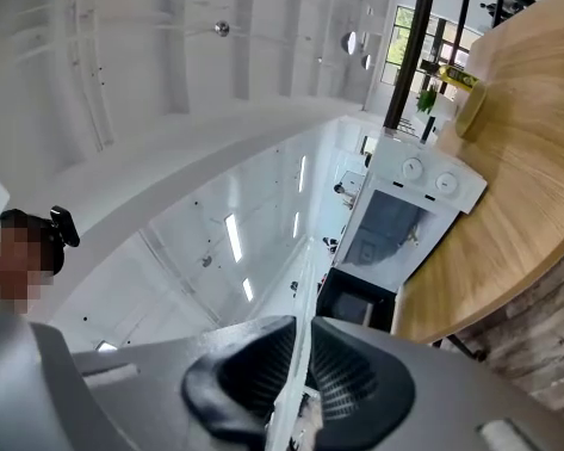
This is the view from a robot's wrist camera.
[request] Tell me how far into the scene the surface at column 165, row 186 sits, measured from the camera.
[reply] 1.15 m
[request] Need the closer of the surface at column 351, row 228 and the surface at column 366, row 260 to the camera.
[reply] the surface at column 351, row 228
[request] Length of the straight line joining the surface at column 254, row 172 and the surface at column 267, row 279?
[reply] 3.53 m
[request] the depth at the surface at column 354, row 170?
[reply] 5.37 m
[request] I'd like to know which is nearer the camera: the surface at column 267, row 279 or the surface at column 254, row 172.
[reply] the surface at column 254, row 172
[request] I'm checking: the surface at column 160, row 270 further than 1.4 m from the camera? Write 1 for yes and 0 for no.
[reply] 1
